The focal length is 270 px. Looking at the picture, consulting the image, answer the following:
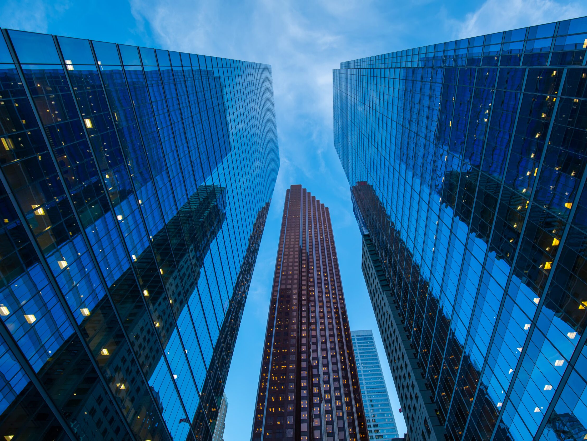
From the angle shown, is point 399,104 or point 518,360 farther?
point 399,104

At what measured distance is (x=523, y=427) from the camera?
20895mm

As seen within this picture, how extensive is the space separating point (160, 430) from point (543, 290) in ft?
117

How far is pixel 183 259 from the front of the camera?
3343 cm

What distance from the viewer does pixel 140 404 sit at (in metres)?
24.8

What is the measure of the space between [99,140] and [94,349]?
52.4 ft

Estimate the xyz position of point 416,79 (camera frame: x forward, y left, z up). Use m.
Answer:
(41.53, -19.51, 22.24)

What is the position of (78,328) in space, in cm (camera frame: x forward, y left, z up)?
(1959, 1482, -749)

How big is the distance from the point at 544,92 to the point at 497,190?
829 centimetres

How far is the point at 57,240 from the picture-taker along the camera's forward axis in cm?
1816

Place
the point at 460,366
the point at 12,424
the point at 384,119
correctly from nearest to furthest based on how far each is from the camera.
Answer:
the point at 12,424
the point at 460,366
the point at 384,119

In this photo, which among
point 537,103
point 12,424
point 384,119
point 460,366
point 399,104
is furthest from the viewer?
point 384,119

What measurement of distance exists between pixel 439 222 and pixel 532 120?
17.8m

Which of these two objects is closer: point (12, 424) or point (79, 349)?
point (12, 424)

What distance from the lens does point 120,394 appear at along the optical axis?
74.7 ft

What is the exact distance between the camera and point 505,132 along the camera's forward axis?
2224cm

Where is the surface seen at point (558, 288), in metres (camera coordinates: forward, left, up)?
(17.19, -17.99, -4.61)

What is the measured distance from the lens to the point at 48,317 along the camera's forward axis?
17405mm

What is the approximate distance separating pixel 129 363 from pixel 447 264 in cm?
3576

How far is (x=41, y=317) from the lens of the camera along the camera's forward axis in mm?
16933

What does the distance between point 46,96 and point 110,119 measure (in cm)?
621

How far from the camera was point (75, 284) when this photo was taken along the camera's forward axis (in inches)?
770

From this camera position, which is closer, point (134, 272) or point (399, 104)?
point (134, 272)
